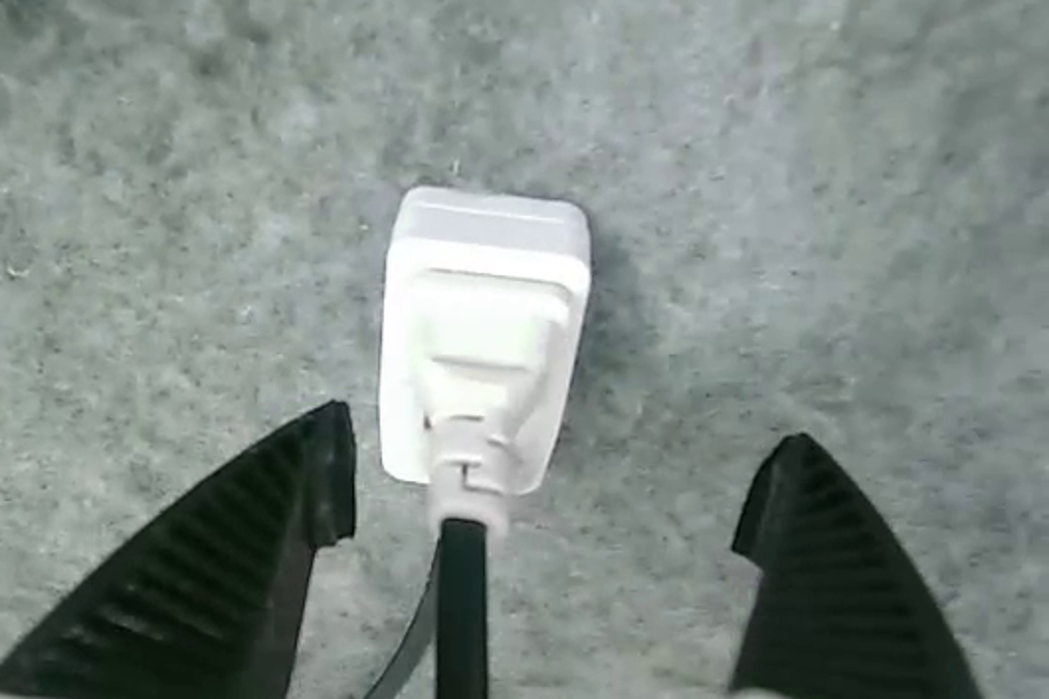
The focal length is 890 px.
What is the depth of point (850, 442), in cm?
16.2
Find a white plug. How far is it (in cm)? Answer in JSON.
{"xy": [487, 272], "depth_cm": 13.0}
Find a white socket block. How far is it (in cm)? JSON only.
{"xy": [452, 236], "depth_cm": 13.1}
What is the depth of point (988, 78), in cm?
12.7
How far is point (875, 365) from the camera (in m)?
0.153
